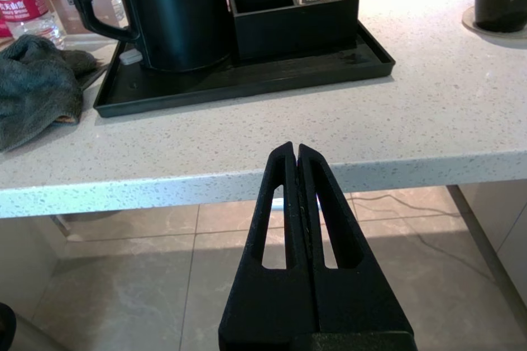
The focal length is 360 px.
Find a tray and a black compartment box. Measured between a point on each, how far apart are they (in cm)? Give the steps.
Tray: at (138, 90), depth ≈ 46.0 cm
Black compartment box: at (282, 27), depth ≈ 47.3 cm
Offset in the image plane ≈ 20.3 cm
Depth offset = 47.3 - 46.0 = 1.3 cm
Distance = √(offset in the image plane² + depth offset²) = √(20.3² + 1.3²) = 20.3 cm
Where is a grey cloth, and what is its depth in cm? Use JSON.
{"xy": [27, 93], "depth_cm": 44.9}
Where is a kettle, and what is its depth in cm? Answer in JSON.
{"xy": [178, 32], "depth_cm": 44.7}
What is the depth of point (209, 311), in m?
1.16
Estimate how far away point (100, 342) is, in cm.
111.6
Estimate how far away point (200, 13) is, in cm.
44.6
